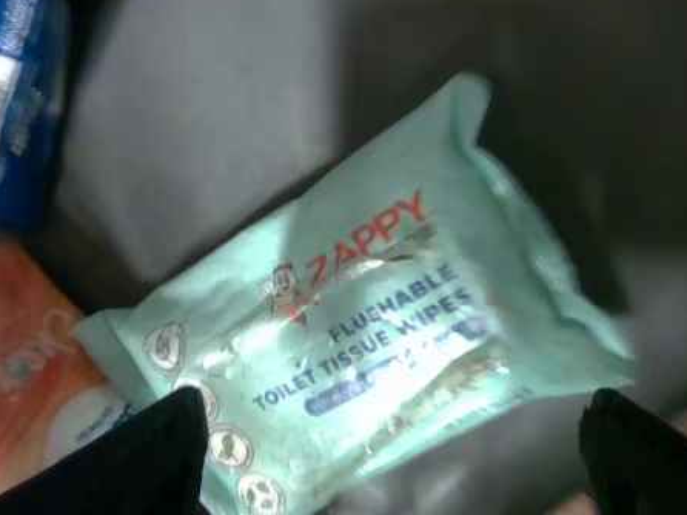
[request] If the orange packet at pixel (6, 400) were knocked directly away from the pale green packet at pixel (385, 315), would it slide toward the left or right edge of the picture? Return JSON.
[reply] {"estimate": "left"}
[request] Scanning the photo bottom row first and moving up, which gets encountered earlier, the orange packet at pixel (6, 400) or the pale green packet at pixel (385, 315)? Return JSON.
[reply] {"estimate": "the orange packet"}
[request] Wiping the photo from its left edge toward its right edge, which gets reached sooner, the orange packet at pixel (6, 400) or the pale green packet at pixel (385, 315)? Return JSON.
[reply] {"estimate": "the orange packet"}
